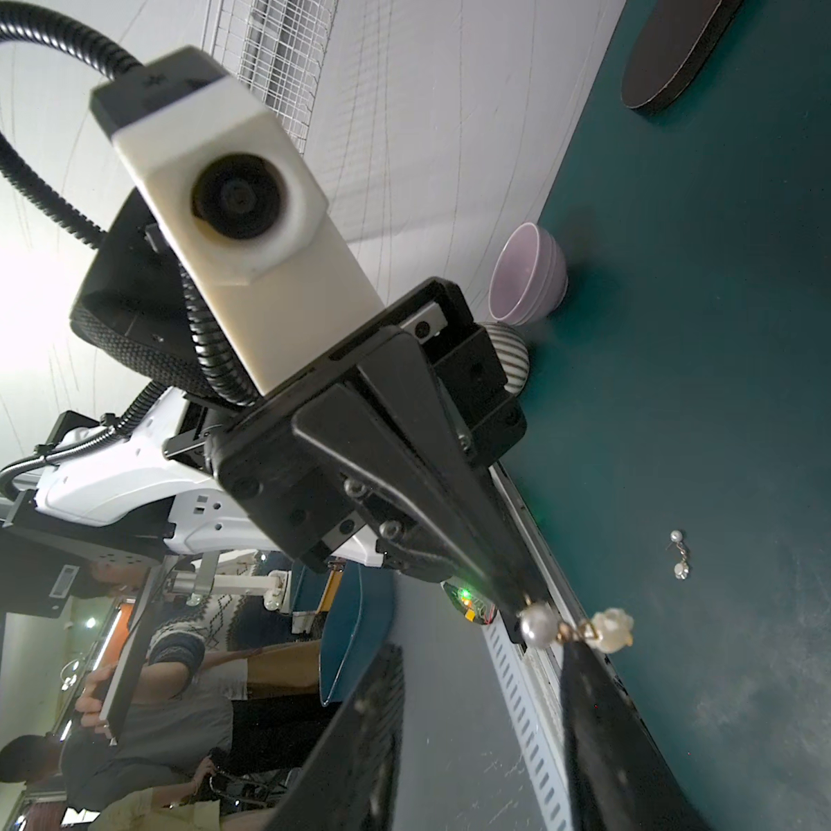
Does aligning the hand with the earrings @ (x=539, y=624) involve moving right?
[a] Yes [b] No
a
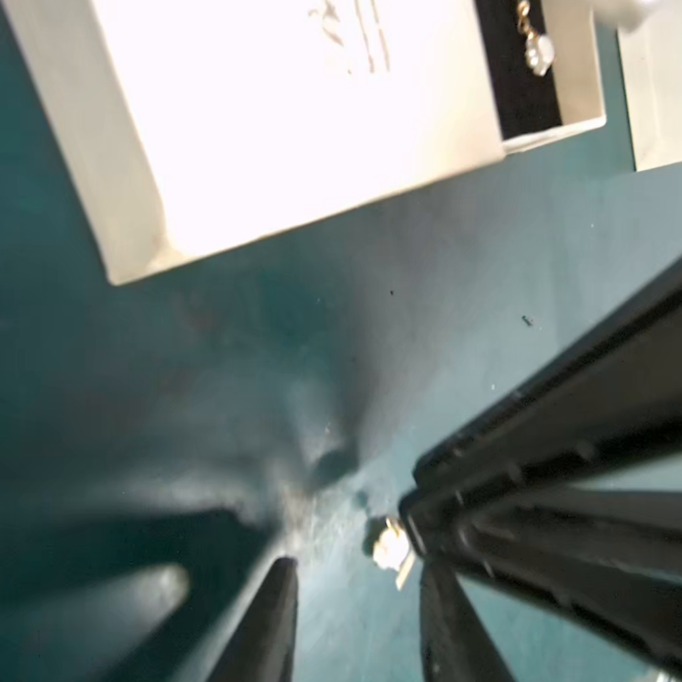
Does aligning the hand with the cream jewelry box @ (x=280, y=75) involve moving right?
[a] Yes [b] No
b
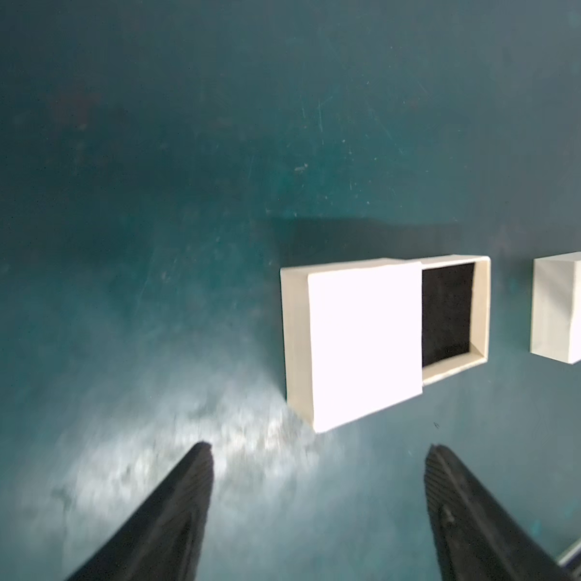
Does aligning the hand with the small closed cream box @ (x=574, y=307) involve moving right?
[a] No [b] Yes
b
